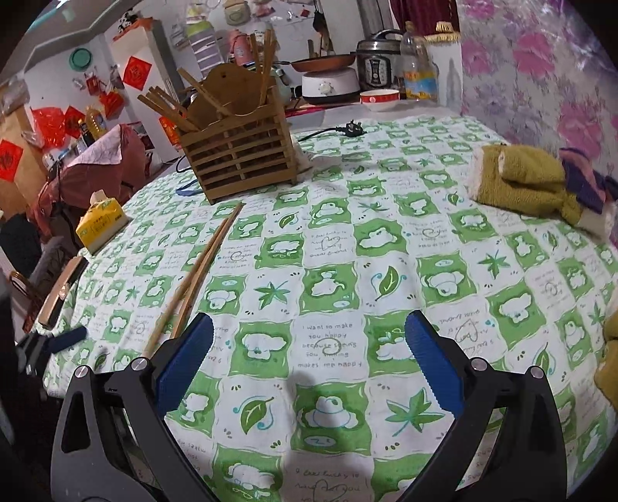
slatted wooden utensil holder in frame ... Yes.
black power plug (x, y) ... <353, 128>
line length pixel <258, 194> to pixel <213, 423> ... 283 mm.
